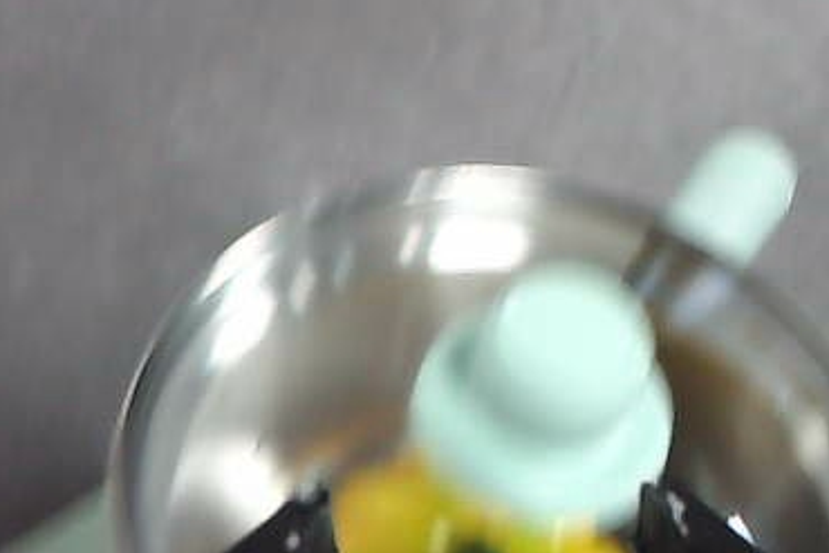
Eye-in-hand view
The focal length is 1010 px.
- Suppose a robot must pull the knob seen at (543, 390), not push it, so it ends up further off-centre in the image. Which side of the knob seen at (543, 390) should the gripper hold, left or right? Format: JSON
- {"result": "right"}
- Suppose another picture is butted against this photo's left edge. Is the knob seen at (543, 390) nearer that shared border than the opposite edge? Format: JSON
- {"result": "no"}
